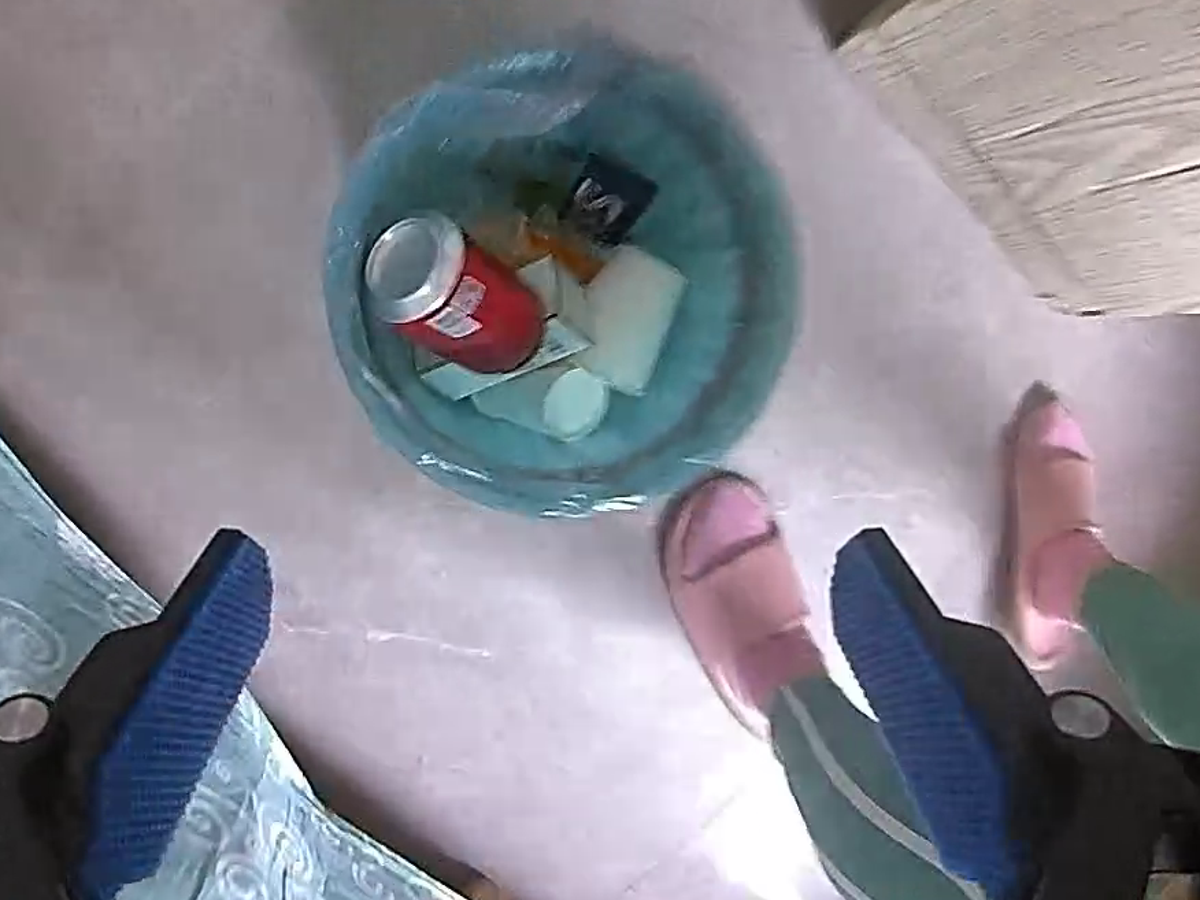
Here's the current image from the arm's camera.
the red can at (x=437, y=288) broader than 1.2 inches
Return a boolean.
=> True
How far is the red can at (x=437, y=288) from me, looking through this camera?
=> Approx. 43.7 centimetres
